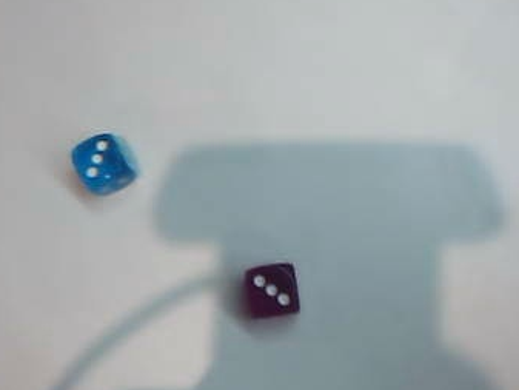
Give the 3D coordinates of the blue die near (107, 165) relative to the camera origin, in inches, with the axis convention x forward, y left, z up.
(6.7, 1.7, 0.2)
Camera-frame coordinates of the purple dice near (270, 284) (x forward, y left, z up), in inches?
(6.4, 0.1, -0.9)
